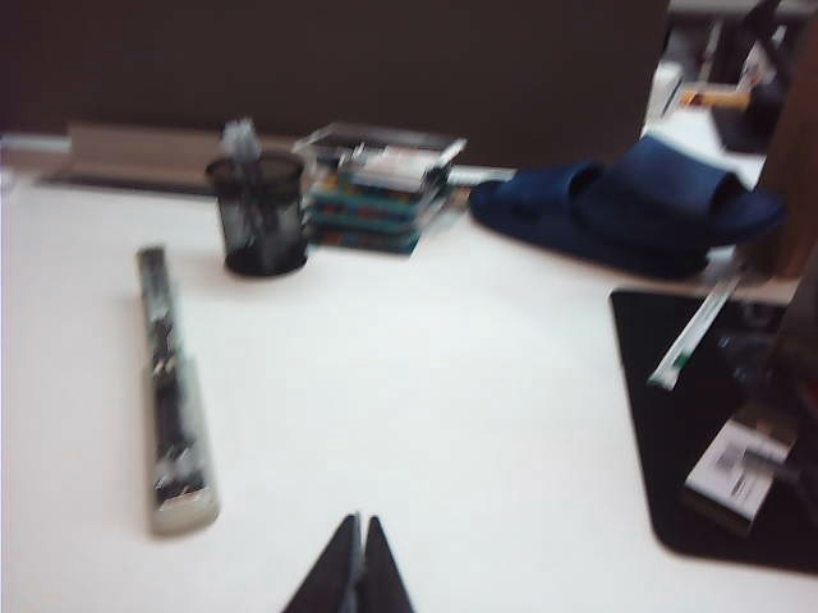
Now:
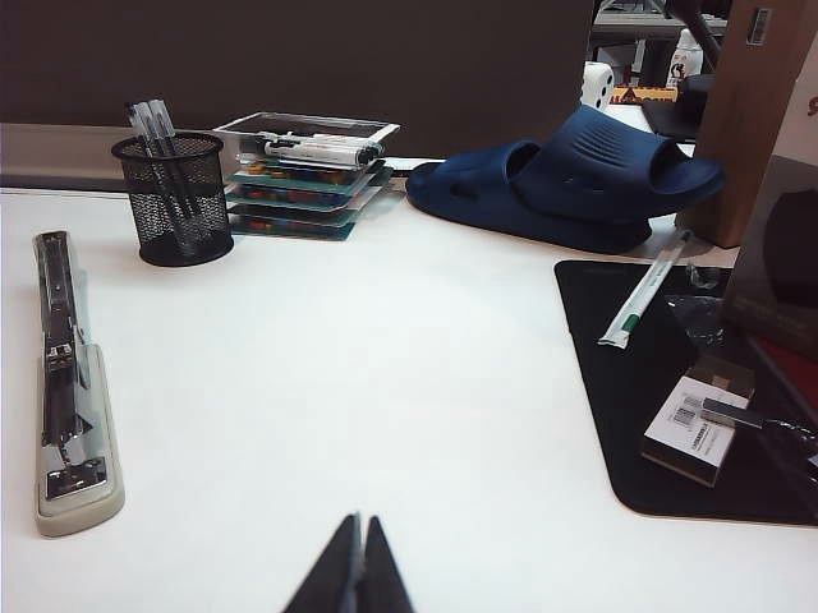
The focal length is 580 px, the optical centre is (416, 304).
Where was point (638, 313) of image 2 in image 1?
[688, 352]
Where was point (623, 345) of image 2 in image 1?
[670, 387]
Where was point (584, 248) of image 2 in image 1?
[641, 272]
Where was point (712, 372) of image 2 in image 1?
[756, 418]
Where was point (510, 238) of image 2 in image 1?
[568, 260]
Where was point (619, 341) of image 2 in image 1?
[667, 382]
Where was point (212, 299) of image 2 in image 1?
[289, 313]
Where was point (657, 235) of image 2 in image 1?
[715, 264]
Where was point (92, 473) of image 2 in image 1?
[194, 480]
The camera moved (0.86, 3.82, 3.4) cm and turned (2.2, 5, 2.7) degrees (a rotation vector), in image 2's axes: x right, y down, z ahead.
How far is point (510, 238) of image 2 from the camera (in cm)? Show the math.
Same point in image 1: (568, 260)
Lens distortion: small
With the camera's turn undone = (568, 260) rotated by (-2.2, -5, -2.7) degrees = (513, 277)
Shift in y = 277 - 238 = 39 px
Pixels from centre = 277 - 304 = -27 px
Depth = (focal length * move down - pixels from centre * move ahead) / shift = (580 * 3.82 - (-27) * 3.4) / 39 = (2215.6 - (-91.8)) / 39 = 2307.4 / 39 = 59.2 cm
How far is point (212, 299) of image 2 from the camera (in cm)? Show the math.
Same point in image 1: (289, 313)
Lens distortion: small
With the camera's turn undone = (289, 313) rotated by (-2.2, -5, -2.7) degrees = (236, 343)
Shift in y = 343 - 299 = 44 px
Pixels from centre = 343 - 304 = 39 px
Depth = (focal length * move down - pixels from centre * move ahead) / shift = (580 * 3.82 - 39 * 3.4) / 44 = (2215.6 - 132.6) / 44 = 2083 / 44 = 47.3 cm
